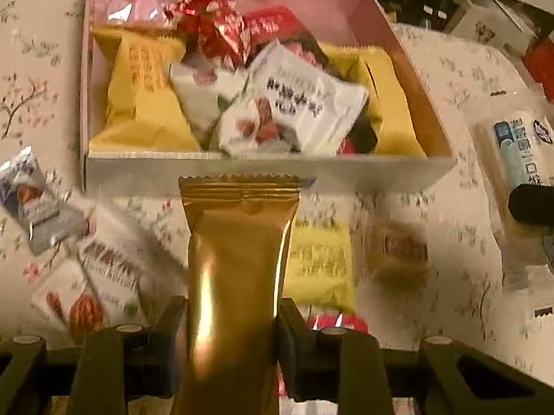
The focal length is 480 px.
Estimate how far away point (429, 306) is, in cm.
29.8
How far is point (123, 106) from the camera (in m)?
0.257
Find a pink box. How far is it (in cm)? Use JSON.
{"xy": [341, 13], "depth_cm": 42.2}
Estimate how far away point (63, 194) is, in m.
0.269
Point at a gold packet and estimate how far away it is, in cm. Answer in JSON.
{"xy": [239, 217], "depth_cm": 14.7}
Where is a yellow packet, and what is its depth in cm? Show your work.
Position in the image: (320, 260)
Edge pixels: (319, 304), (327, 226)
Span in the image = √((327 − 319)² + (304 − 226)²) = 78 px
Physical span ≈ 4.6 cm
Distance from the camera = focal length × physical span / span in the image = 480 × 4.6 / 78 = 28.3 cm
